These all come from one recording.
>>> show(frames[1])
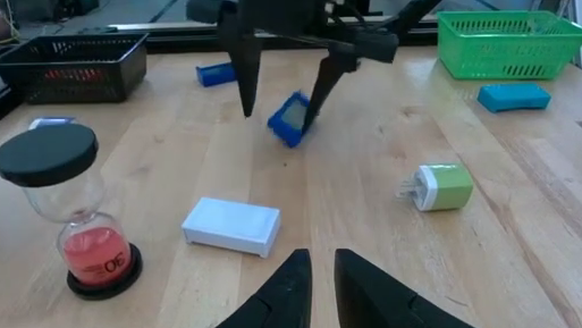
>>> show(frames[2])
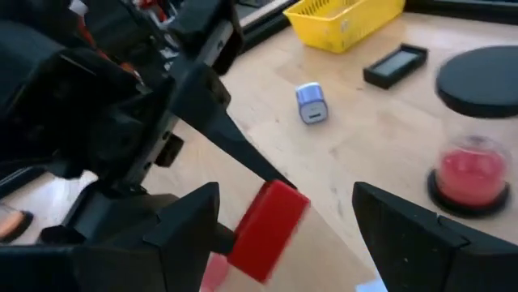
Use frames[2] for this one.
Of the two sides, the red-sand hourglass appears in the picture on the right.
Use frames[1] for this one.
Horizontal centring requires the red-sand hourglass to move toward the right.
